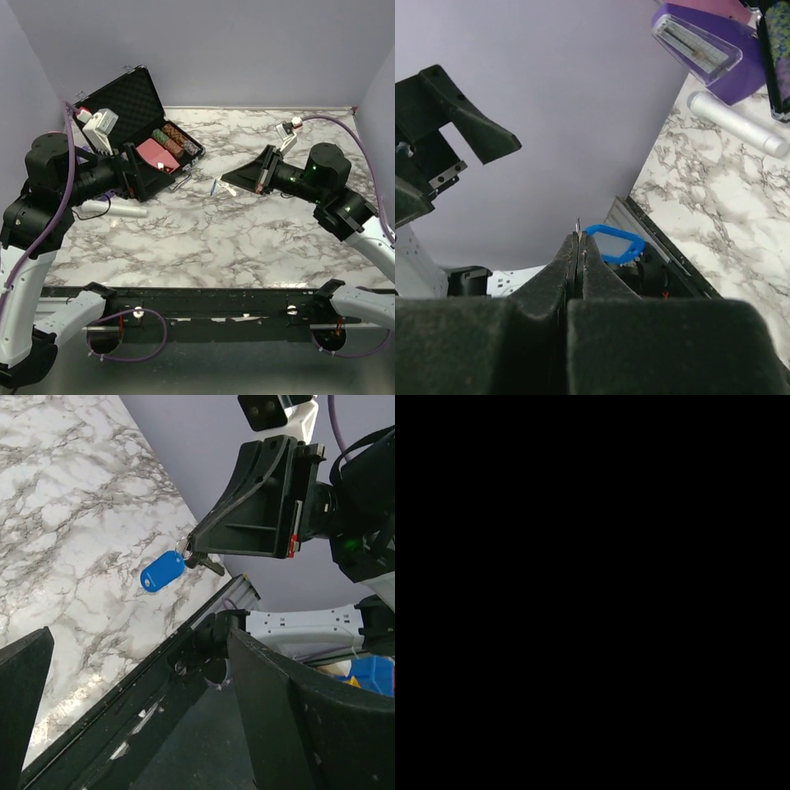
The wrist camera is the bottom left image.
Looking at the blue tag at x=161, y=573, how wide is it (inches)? About 0.9 inches.
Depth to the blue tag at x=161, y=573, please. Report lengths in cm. About 26.3 centimeters.
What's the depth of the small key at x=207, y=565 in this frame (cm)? About 27.4 centimeters.
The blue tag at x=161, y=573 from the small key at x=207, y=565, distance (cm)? About 4.1 centimeters.
